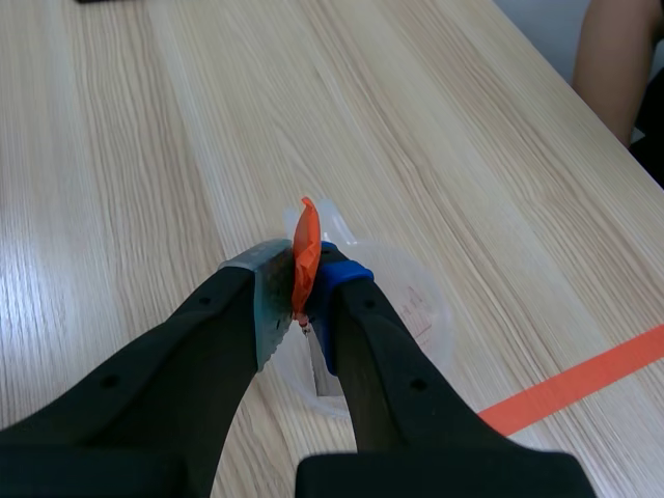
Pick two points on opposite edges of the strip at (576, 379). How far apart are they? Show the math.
Real span: about 2.0 cm
Edges: (571, 369), (584, 396)
Span in pixels = sqrt((584 - 571)^2 + (396 - 369)^2) = 30 px
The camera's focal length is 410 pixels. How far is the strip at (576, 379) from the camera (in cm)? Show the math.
Distance from the camera = focal length * real span / span in pixels = 410 * 2.0 / 30 = 27.3 cm
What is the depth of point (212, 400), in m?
0.09
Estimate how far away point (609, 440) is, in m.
0.27
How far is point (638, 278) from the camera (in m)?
0.33
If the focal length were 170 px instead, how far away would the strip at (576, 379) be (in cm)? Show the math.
Distance from the camera = focal length * real span / span in pixels = 170 * 2.0 / 30 = 11.3 cm
